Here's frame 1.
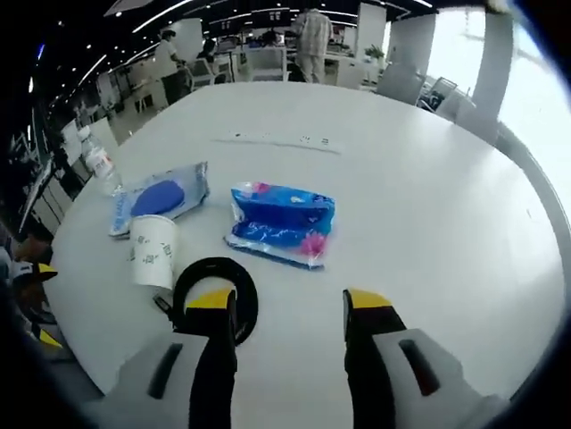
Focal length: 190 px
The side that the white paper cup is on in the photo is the left.
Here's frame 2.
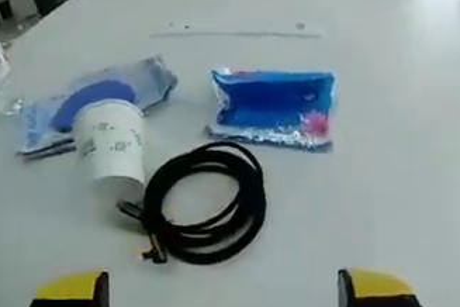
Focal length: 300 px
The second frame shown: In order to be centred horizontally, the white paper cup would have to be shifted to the right.
